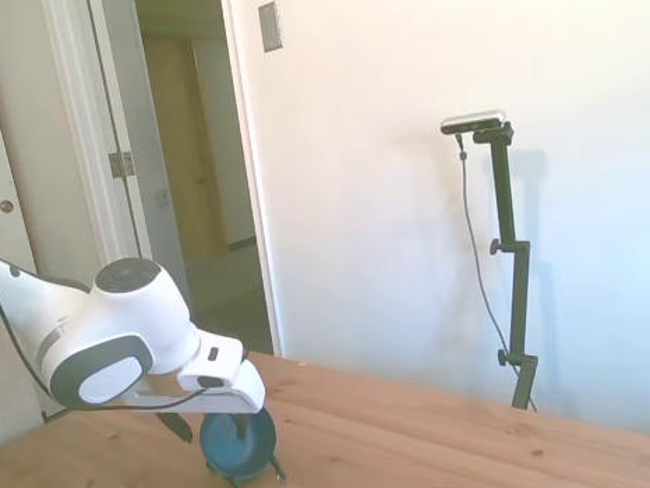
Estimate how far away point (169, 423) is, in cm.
80.5
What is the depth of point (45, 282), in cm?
66.0
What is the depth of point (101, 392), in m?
0.601
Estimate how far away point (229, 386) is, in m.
0.694
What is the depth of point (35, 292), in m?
0.642
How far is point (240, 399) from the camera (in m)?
0.725
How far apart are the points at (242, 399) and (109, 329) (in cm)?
21.2
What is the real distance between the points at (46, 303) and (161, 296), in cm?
14.9
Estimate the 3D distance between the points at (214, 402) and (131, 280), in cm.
22.6
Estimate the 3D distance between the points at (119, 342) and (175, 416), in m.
0.237
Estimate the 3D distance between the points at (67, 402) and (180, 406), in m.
0.189
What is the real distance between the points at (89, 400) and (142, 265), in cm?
15.8
